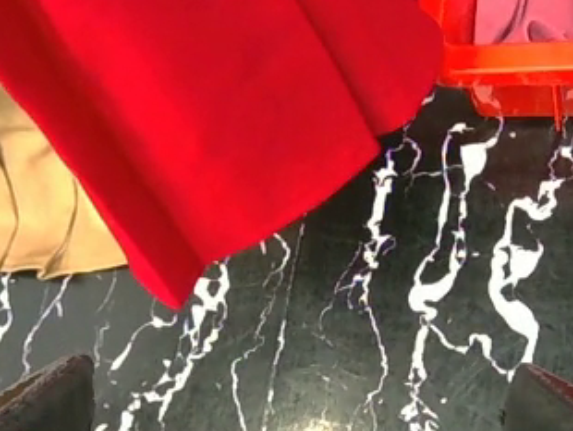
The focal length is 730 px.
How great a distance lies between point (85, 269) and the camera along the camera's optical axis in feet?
1.48

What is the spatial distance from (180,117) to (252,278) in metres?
0.18

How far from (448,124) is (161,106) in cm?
20.5

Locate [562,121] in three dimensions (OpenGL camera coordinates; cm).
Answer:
(13.8, 4.7, -36.4)

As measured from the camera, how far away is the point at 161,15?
0.22 m

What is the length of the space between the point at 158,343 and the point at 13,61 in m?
0.24

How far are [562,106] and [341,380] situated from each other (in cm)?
17.3

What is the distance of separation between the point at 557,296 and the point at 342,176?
0.14 meters

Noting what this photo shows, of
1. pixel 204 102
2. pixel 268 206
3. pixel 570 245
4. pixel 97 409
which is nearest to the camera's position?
pixel 204 102

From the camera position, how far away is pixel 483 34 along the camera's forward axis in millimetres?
364

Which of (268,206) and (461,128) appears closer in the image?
(268,206)

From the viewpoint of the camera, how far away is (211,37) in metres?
0.23

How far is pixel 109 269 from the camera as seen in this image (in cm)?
44.8

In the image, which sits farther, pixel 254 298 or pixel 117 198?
pixel 254 298

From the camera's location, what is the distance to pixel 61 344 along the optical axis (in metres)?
0.44

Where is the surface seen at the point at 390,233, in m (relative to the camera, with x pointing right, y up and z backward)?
(0.055, -0.010, -0.384)

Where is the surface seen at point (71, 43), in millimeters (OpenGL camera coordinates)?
(-62, 49, -216)

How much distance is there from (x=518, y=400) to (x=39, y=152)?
1.307 ft

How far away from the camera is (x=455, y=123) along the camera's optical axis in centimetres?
39.1

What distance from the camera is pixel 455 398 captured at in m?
0.34

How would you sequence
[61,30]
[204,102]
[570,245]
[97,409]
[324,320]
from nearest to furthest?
[61,30], [204,102], [570,245], [324,320], [97,409]

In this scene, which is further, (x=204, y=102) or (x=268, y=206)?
(x=268, y=206)

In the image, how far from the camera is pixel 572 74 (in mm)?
296
